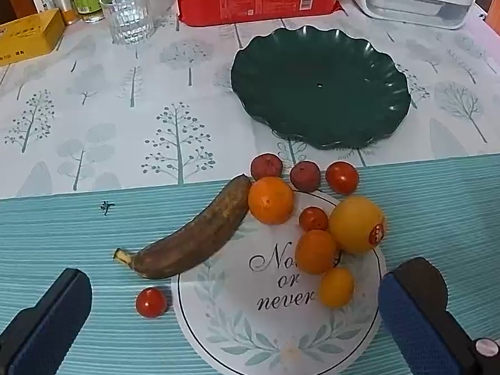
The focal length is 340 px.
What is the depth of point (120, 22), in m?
0.507
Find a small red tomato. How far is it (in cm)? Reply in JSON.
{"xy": [343, 178], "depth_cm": 33.7}
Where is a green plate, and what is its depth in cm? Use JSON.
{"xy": [324, 90], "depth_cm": 43.6}
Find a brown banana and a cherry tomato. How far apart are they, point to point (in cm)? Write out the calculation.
Brown banana: pixel (203, 236), depth ≈ 30.1 cm
Cherry tomato: pixel (312, 219), depth ≈ 31.4 cm
Difference across the image ≈ 10.1 cm
Depth difference = 31.4 − 30.1 = 1.3 cm
Straight-line distance = √(difference across the image² + depth difference²) = √(10.1² + 1.3²) = 10.2 cm
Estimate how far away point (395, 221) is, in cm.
33.2
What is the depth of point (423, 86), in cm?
44.9
